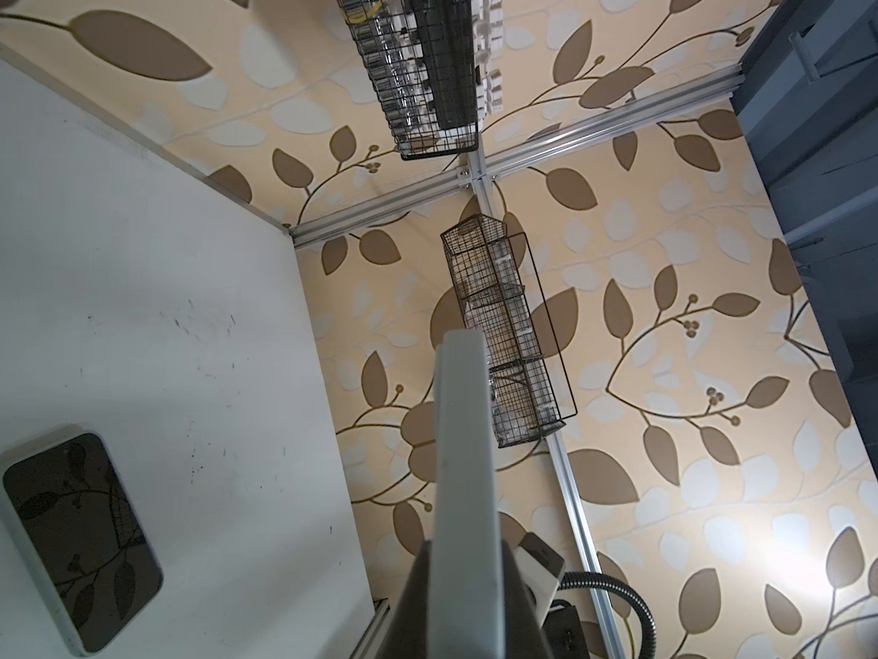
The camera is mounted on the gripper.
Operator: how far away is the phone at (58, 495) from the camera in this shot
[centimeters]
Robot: It's roughly 29.5 cm from the lens.
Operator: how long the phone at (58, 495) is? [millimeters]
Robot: I'd put the phone at (58, 495) at 145 mm.
